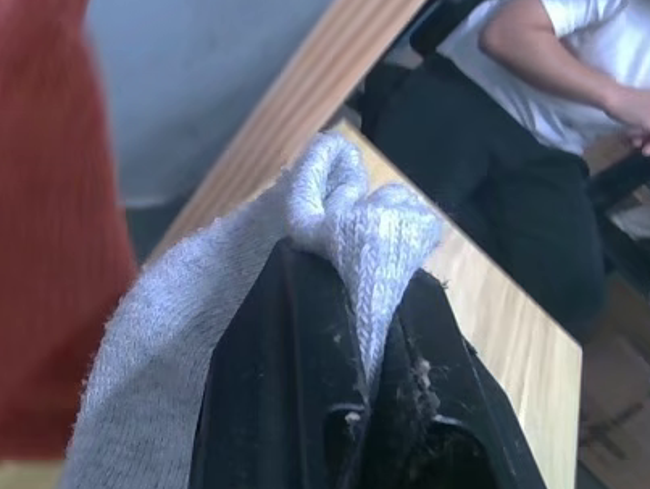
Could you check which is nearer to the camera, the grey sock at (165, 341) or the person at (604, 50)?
grey sock
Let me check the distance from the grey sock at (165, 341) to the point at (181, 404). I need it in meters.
0.012
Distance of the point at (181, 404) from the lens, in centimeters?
8.9
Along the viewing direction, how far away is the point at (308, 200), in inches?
3.7
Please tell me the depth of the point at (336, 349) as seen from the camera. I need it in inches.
2.5
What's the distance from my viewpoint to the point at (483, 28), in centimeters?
104.2
